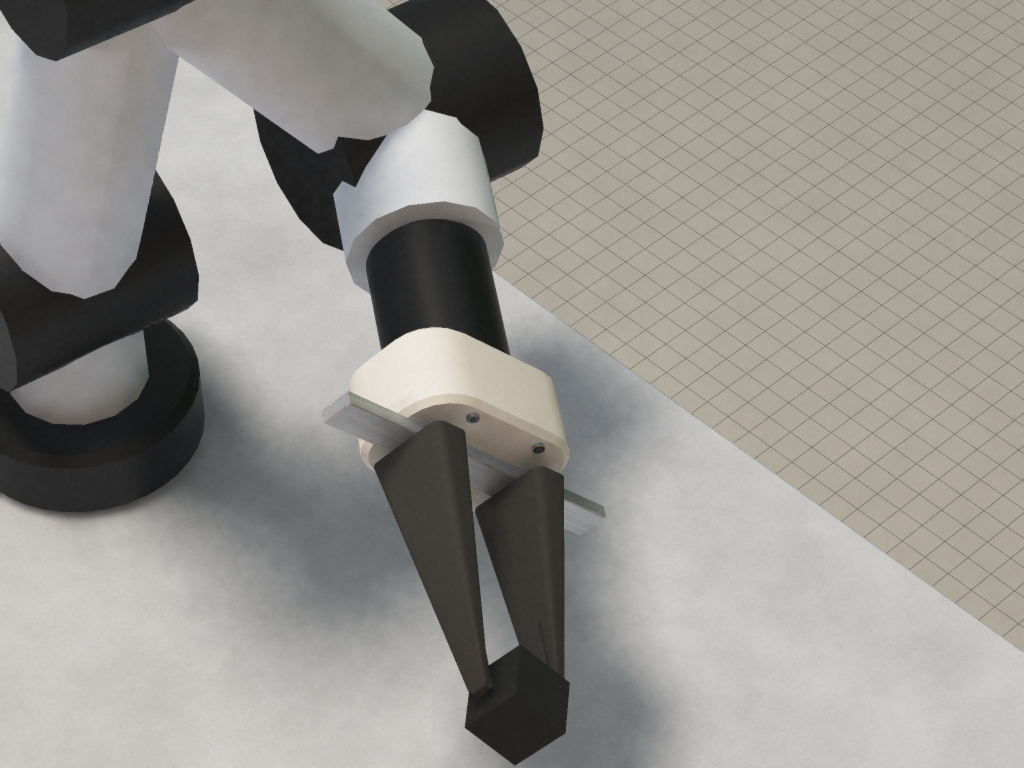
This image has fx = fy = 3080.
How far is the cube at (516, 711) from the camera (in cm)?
105.8
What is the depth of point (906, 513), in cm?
217.3
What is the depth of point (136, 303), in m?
1.255
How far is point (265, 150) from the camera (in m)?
1.221
